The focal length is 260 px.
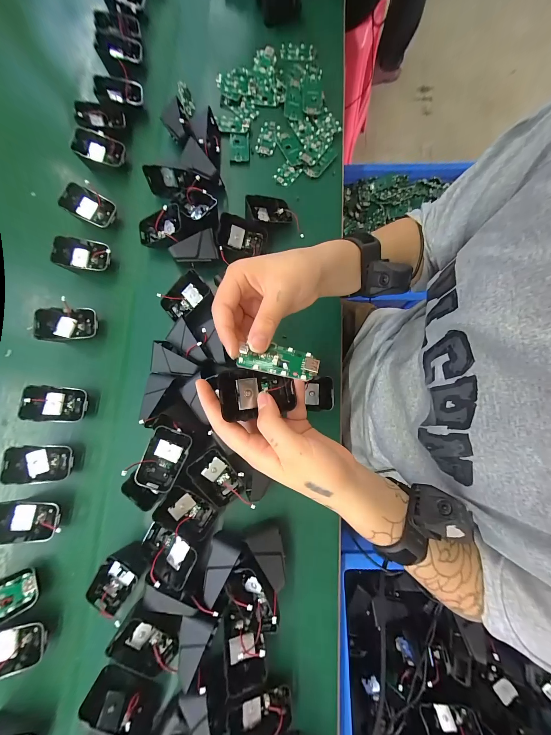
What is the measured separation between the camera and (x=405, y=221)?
12.92 inches

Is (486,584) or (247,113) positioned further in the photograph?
(247,113)

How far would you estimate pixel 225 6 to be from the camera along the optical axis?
486 millimetres

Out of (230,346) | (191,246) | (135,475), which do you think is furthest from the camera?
(191,246)

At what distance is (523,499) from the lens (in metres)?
0.172

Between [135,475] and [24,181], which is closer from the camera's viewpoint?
[135,475]

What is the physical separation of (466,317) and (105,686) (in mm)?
530

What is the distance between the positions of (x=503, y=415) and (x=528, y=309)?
0.248 feet

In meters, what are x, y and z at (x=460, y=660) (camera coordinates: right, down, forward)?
(0.278, 0.442, 0.385)

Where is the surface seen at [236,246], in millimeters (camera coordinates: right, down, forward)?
(-59, -180, 380)

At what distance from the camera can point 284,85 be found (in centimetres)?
42.6

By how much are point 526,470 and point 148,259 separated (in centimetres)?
47.9

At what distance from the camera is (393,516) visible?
0.219m

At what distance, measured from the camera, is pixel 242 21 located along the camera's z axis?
0.480 meters

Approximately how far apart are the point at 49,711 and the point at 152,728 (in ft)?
0.449

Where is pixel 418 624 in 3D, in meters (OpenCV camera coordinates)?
(0.233, 0.420, 0.418)

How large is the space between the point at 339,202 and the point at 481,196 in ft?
0.950

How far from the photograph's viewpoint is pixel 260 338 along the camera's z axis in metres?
0.206

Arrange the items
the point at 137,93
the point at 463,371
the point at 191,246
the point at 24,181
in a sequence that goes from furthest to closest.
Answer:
1. the point at 24,181
2. the point at 137,93
3. the point at 191,246
4. the point at 463,371

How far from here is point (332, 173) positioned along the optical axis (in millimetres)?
422

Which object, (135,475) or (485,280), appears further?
(135,475)

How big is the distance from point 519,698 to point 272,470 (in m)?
0.571

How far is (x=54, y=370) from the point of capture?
0.375 meters
